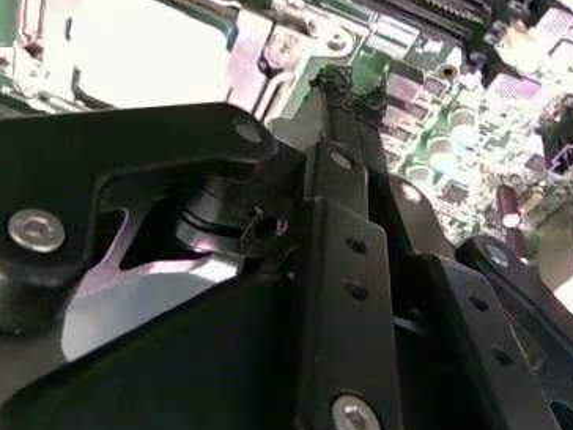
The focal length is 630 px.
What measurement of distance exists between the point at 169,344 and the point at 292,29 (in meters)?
0.115

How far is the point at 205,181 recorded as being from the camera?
0.347 ft

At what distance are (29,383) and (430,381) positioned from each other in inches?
1.97

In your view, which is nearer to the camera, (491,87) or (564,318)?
(564,318)

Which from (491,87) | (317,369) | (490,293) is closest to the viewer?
(317,369)

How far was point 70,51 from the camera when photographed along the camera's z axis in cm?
18.2

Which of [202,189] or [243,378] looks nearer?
[243,378]

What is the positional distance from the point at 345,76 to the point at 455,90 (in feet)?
0.119

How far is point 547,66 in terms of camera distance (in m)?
0.166

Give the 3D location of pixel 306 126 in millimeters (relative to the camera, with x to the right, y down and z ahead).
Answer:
(4, -20, 137)

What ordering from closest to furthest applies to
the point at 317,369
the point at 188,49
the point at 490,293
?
1. the point at 317,369
2. the point at 490,293
3. the point at 188,49

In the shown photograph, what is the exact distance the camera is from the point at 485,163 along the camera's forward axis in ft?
0.640

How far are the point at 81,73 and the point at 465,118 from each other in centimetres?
11.6

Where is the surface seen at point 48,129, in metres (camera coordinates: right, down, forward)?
(-0.034, -0.012, 0.089)

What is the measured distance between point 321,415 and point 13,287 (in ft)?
0.116

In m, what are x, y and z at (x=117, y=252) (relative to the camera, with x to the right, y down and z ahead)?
(-0.026, 0.006, 0.098)

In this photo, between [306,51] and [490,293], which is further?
[306,51]

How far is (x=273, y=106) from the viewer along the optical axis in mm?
188

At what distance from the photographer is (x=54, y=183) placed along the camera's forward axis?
81mm

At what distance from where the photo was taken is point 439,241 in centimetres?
11.7

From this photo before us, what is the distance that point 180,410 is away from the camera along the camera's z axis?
0.066 metres

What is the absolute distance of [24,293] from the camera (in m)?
0.069

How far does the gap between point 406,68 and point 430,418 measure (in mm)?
115
